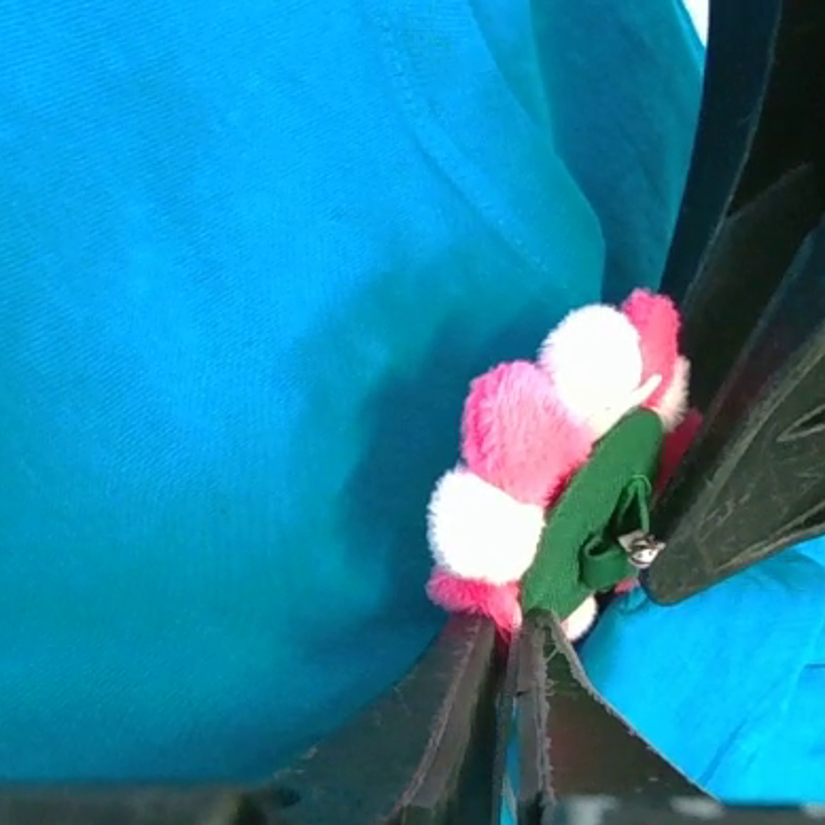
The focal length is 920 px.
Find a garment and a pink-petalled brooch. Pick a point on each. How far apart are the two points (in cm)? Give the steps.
Garment: pixel (100, 259), depth: about 11.6 cm
Pink-petalled brooch: pixel (575, 423), depth: about 13.0 cm
Offset in the image plane: about 6.4 cm
Depth offset = 13.0 - 11.6 = 1.4 cm
Straight-line distance = sqrt(offset in the image plane^2 + depth offset^2) = sqrt(6.4^2 + 1.4^2) = 6.6 cm
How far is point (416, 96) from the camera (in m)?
0.155
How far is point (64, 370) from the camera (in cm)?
11.2
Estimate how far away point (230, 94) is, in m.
0.130
